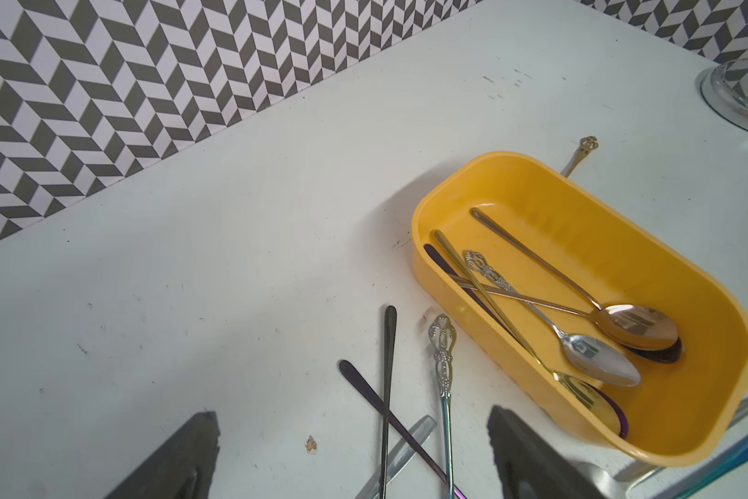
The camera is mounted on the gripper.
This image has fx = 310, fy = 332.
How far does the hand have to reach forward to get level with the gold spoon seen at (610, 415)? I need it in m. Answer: 0.098 m
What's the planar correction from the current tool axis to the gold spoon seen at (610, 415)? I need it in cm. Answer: 21.6 cm to the right, 13.6 cm down
